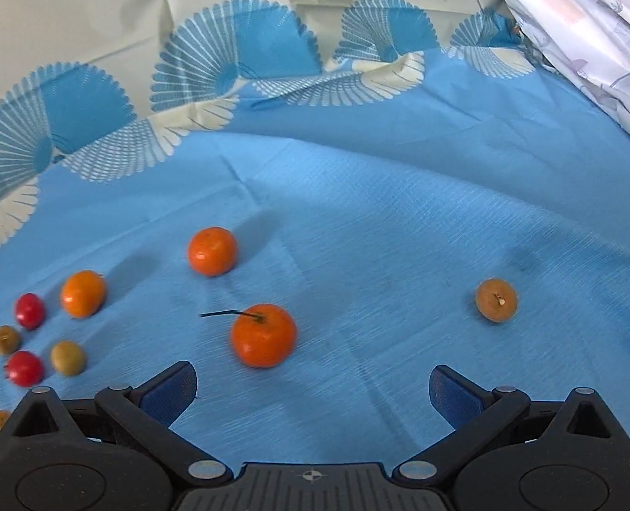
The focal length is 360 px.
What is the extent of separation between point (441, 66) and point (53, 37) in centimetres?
57.1

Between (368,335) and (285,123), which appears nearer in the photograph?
(368,335)

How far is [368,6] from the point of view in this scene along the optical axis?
19.74 inches

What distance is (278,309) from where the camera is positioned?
0.202m

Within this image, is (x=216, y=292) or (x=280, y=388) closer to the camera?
(x=280, y=388)

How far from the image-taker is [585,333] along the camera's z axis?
7.23 inches

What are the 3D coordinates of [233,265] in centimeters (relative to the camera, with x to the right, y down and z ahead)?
(-6.0, 0.7, 25.9)

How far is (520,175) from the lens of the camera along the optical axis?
31.1 cm

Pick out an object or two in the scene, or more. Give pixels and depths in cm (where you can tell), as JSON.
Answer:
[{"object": "tan fruit", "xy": [496, 299], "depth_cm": 19.6}, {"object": "stemmed orange", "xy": [263, 335], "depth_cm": 19.1}, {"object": "pale printed sheet", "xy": [614, 48]}]

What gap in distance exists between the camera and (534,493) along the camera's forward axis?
4.2 centimetres

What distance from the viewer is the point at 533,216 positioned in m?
0.217

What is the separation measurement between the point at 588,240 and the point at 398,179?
0.493ft

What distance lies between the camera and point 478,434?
0.214 feet

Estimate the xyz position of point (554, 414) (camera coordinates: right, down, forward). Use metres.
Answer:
(0.064, 0.041, 0.072)

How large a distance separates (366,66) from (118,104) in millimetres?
362

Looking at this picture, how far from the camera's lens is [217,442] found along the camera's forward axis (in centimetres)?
16.8

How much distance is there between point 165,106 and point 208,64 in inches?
3.40

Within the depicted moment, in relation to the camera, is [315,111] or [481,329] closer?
[481,329]
